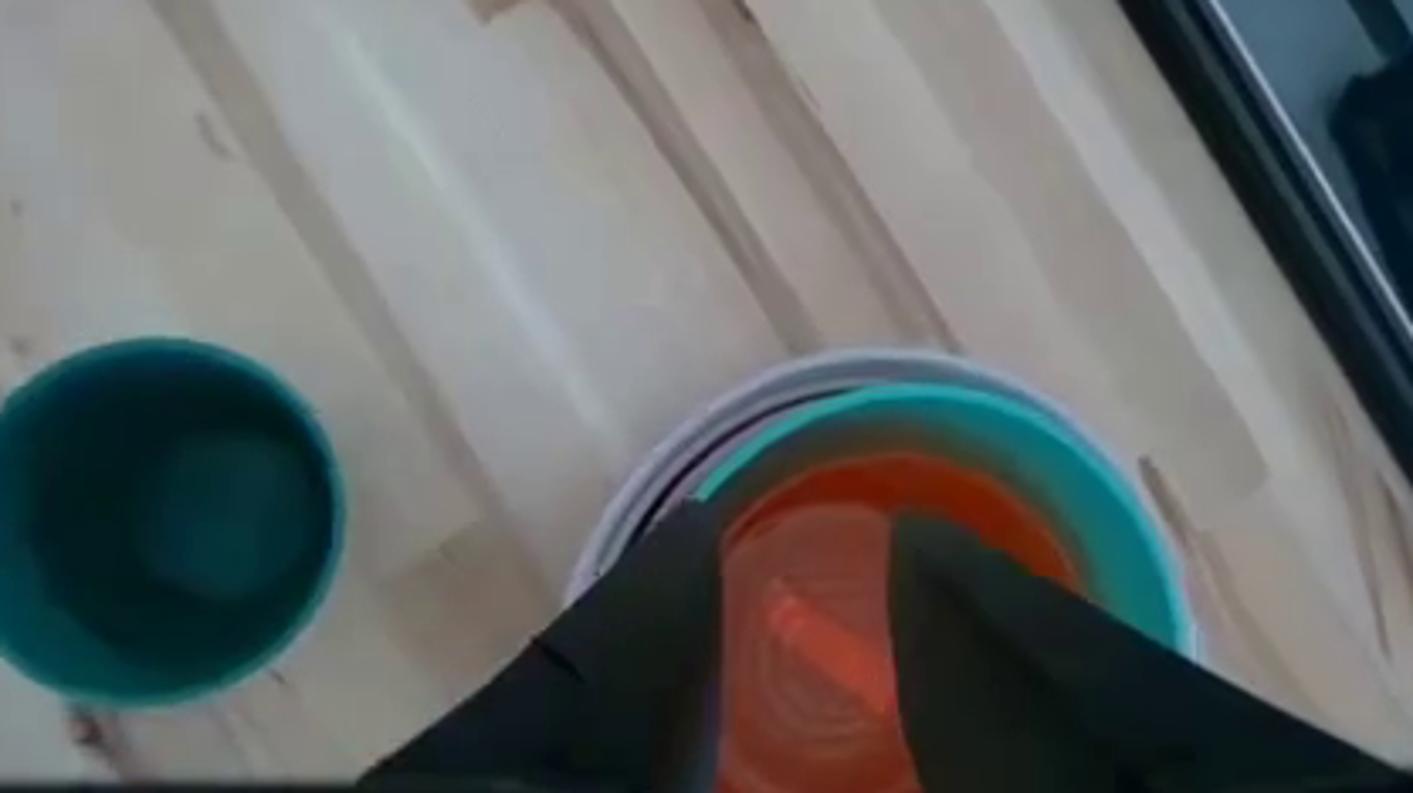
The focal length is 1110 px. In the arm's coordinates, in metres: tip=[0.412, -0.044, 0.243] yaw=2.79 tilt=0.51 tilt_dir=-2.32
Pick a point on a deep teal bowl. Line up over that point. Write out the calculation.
Deep teal bowl: at (147, 513)
Spot straight below the gripper: (565, 513)
Error right in the picture ≈ -0.125 m
Error up in the picture ≈ 0.000 m
Picture right, in the arm's axes = (cos(yaw), sin(yaw)) = (cos(2.79), sin(2.79)) = (-0.939, 0.344)
Picture up, in the arm's axes = (-sin(yaw), cos(yaw)) = (-0.344, -0.939)
Move = error right × picture right + error up × picture up = -0.125 × (-0.939, 0.344) + 0.000 × (-0.344, -0.939) = (0.117, -0.043) m
New position = tip + move = (0.412, -0.044) + (0.117, -0.043) = (0.529, -0.087) m
Distance to move = √(0.117² + (-0.043)²) = 0.125 m
Already lined up (within 0.02 m)? 0.125 ≥ 0.02, so no
